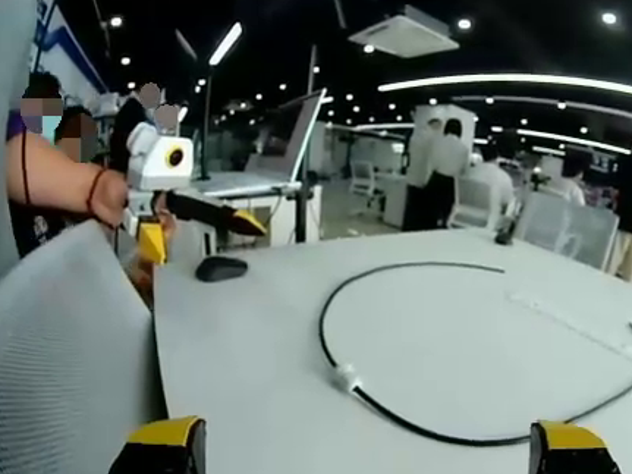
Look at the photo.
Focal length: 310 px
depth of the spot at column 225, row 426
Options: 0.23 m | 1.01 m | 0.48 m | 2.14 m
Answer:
0.23 m
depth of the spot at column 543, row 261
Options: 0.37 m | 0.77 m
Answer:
0.77 m
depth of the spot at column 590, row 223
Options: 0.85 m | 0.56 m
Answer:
0.85 m
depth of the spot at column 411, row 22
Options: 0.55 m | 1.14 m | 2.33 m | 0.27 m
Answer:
2.33 m
